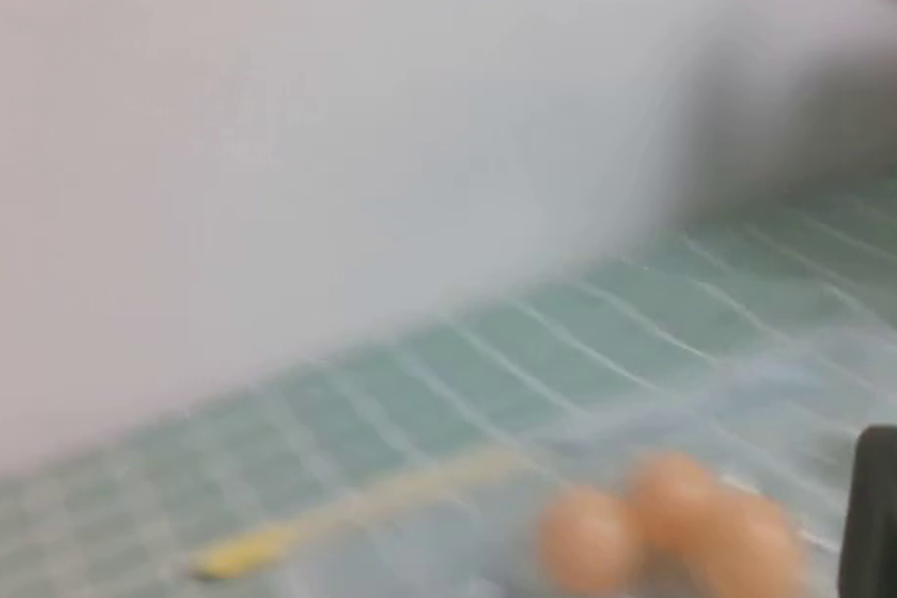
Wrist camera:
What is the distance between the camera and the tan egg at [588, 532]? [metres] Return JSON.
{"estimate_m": 0.487}
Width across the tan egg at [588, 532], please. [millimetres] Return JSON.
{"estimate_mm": 43}
